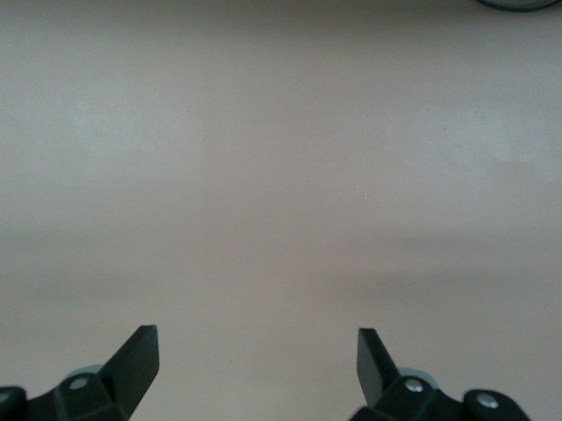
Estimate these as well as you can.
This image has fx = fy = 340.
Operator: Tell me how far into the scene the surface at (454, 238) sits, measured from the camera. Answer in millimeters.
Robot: 557 mm
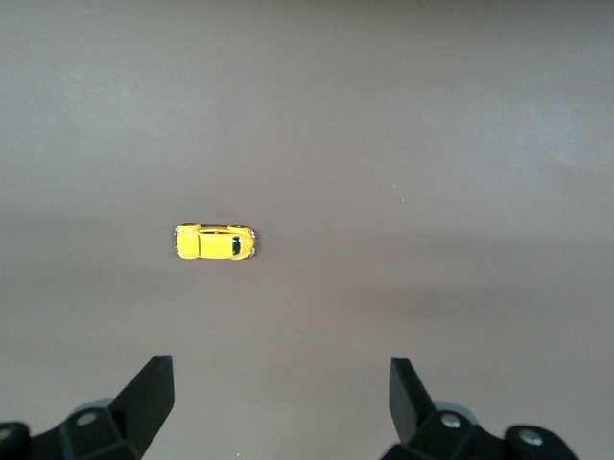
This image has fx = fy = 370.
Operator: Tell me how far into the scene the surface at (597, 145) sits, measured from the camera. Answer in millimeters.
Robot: 503 mm
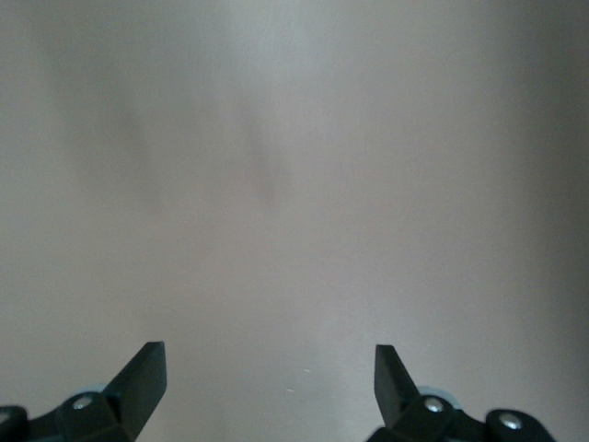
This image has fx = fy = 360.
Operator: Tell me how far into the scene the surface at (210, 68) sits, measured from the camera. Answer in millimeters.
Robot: 294 mm
